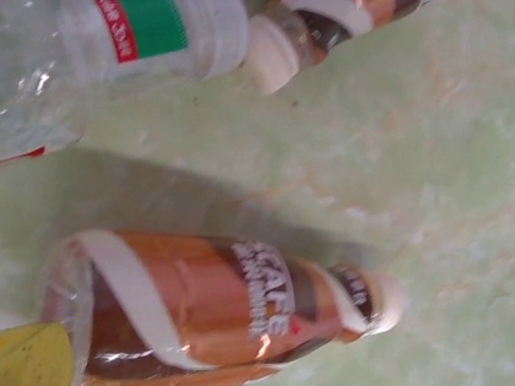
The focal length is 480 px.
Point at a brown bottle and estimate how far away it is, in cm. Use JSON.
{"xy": [172, 316], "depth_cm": 14.8}
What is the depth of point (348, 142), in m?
0.266
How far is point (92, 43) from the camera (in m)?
0.146
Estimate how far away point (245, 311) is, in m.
0.166
